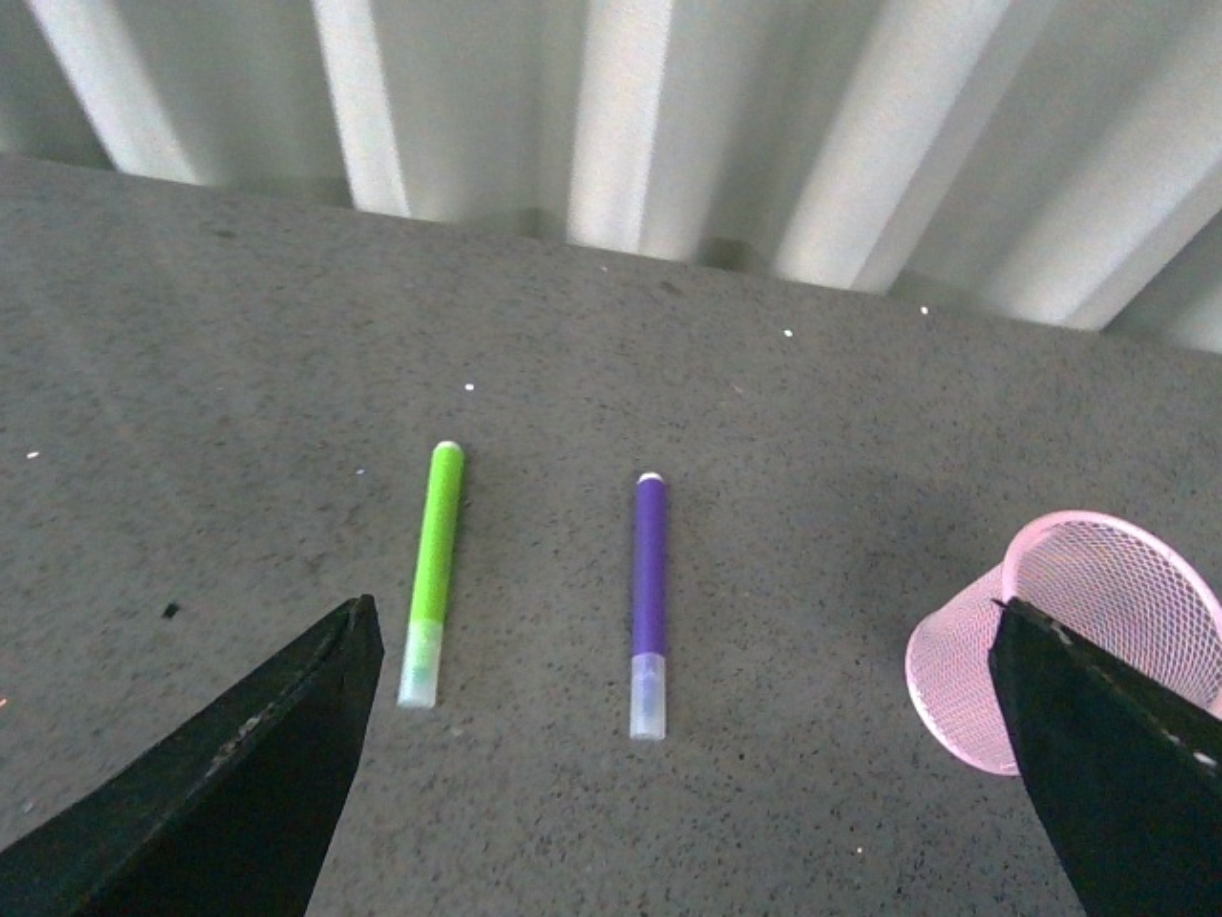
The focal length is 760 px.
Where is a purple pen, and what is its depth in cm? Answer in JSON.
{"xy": [646, 725], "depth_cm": 32.6}
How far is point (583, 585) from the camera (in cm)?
36.9
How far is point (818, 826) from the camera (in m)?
0.32
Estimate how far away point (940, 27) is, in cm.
36.5
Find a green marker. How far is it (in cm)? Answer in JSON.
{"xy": [422, 658], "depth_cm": 33.0}
